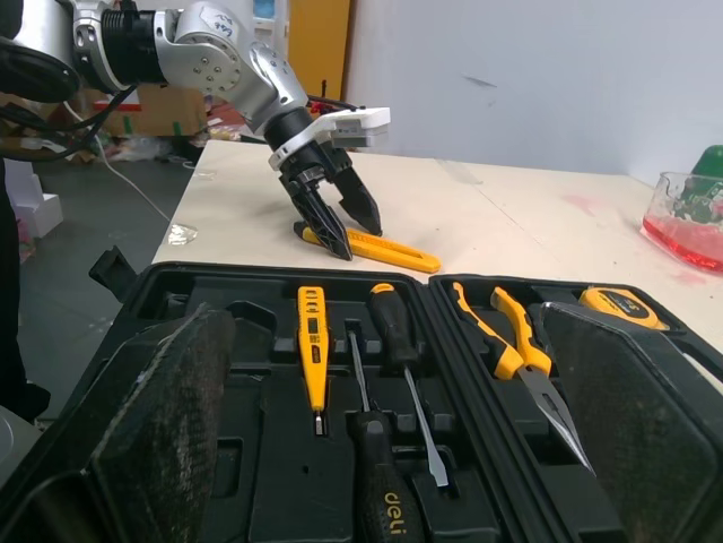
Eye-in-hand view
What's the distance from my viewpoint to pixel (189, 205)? Around 46 centimeters.
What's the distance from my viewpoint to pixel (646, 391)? Around 6 centimeters.
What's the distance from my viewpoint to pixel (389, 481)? Around 17 centimeters.
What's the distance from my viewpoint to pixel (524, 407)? Around 22 centimeters.
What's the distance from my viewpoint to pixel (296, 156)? Around 38 centimeters.
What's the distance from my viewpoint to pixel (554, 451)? Around 21 centimeters.
